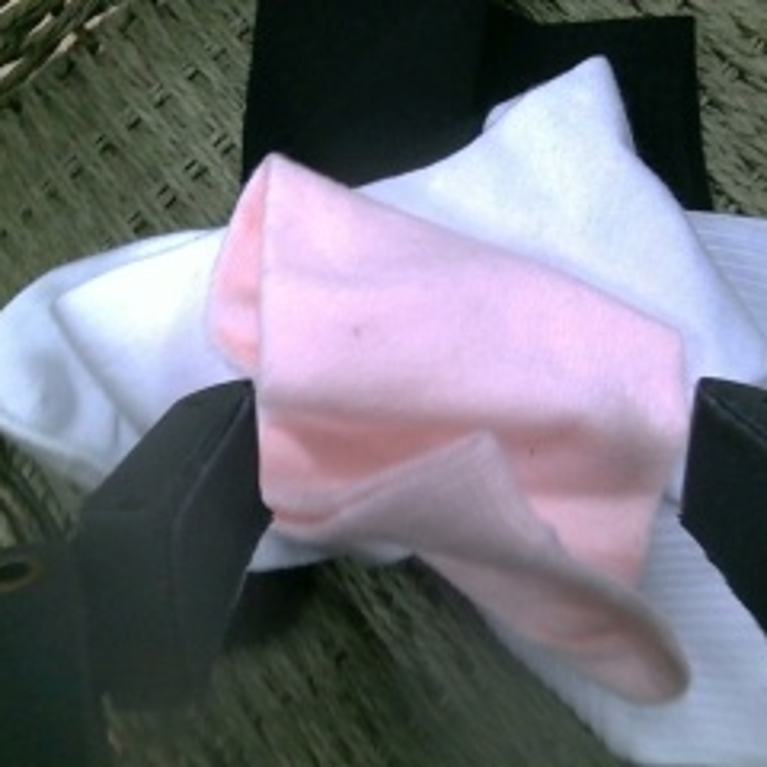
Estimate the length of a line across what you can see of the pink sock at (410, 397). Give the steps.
Real span ≈ 9.1 cm
Edges: (213, 302), (653, 514)
Span in pixels = √((653 − 213)² + (514 − 302)²) = 488 px
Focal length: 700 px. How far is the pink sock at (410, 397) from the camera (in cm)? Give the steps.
Depth = focal length × real span / span in pixels = 700 × 9.1 / 488 = 13.1 cm
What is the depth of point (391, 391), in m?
0.118
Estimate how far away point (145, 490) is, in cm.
7.1
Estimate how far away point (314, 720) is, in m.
0.166
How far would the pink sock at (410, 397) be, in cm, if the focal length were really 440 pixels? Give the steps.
Depth = focal length × real span / span in pixels = 440 × 9.1 / 488 = 8.2 cm
